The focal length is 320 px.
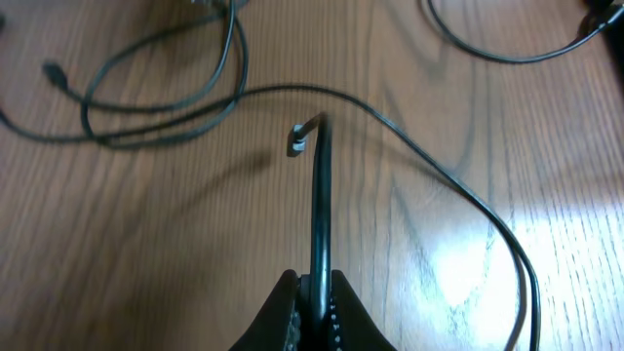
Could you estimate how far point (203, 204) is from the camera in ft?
0.757

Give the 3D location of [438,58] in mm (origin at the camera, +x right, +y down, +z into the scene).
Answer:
(106, -101, 271)

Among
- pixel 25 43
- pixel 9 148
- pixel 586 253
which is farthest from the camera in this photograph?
pixel 25 43

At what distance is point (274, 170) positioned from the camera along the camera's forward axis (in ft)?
0.785

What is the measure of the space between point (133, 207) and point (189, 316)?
0.089 m

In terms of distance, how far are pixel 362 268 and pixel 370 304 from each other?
24 millimetres

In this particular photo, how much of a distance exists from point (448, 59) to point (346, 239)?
17.8 centimetres

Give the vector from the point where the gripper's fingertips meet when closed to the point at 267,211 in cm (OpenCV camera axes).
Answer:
(-3.3, -0.8, 13.4)

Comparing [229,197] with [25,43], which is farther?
[25,43]

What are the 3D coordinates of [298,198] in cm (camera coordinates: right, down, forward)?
(-1.1, 1.6, 23.3)

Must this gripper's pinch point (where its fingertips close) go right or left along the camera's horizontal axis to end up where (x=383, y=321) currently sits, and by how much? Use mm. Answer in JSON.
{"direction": "right", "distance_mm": 46}

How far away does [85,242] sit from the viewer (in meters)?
0.222

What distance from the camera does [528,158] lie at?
0.799 feet

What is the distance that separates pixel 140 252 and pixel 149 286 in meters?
0.025

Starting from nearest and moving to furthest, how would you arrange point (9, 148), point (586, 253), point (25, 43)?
point (586, 253)
point (9, 148)
point (25, 43)

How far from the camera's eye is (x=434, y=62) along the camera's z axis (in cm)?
26.9

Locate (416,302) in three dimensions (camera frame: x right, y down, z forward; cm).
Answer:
(6.9, 8.5, 21.1)

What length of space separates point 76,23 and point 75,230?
0.618ft

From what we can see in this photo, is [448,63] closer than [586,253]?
No

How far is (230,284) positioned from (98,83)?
0.200 metres

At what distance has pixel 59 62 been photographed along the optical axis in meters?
0.268

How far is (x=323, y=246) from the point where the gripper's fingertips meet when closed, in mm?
15

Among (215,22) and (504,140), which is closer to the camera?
(504,140)

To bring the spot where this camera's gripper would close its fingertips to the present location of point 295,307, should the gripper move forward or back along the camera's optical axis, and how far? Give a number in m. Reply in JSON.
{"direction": "back", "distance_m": 0.018}

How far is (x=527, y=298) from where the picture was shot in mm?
213

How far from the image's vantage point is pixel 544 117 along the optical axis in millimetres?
255

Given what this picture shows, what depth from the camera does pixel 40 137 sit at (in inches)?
9.70
